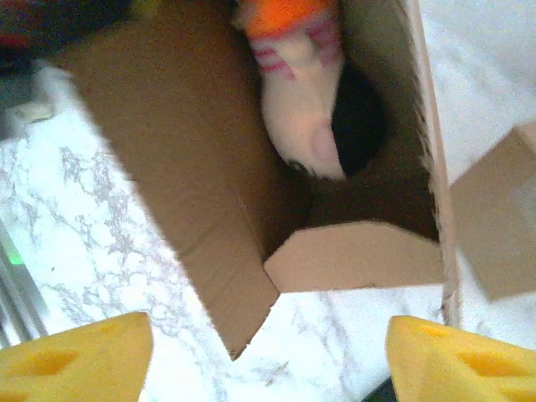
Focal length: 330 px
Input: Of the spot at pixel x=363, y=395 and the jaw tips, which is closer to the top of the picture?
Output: The jaw tips are closer to the top edge than the spot at pixel x=363, y=395.
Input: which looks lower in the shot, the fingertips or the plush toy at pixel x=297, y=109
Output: In the shot, the fingertips appear lower than the plush toy at pixel x=297, y=109.
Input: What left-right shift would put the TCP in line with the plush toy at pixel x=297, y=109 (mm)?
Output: Maybe 21 mm right.
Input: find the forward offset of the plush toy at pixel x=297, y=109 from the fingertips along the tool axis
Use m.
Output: 0.195 m from the fingertips.
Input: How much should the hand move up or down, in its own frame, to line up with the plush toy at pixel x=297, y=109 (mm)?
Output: The gripper should go 31 mm up.
